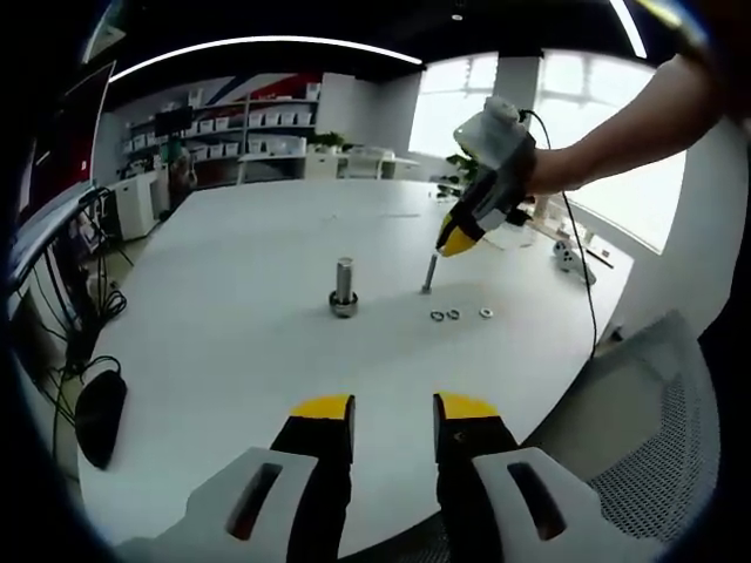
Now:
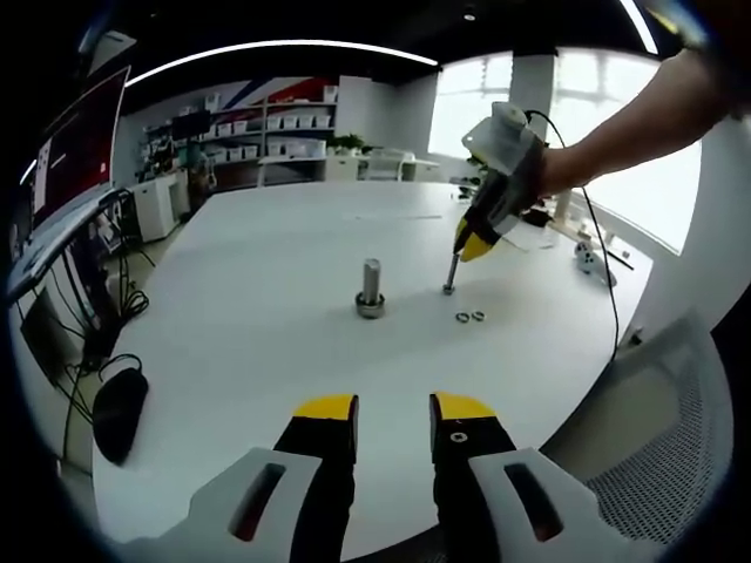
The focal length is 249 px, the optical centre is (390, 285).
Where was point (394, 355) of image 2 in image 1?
[371, 355]
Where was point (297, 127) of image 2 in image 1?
[278, 124]
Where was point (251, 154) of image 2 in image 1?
[232, 151]
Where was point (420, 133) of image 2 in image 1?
[401, 131]
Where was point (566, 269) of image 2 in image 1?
[544, 267]
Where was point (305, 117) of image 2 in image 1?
[287, 114]
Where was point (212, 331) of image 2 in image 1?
[191, 332]
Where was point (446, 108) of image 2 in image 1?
[428, 107]
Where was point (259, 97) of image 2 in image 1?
[242, 94]
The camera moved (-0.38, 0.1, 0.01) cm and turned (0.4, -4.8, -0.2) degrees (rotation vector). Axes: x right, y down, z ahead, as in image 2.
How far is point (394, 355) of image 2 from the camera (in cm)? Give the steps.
Same point in image 1: (371, 355)
Lens distortion: small
With the camera's turn undone = (371, 355) rotated by (-0.4, 4.8, 0.2) degrees = (392, 357)
Shift in x = 392 - 394 = -2 px, too small to triangulate
Depth ≈ 25.2 cm
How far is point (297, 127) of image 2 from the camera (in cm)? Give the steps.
Same point in image 1: (278, 124)
Lens distortion: too large to triangulate
Depth ≈ 392.5 cm
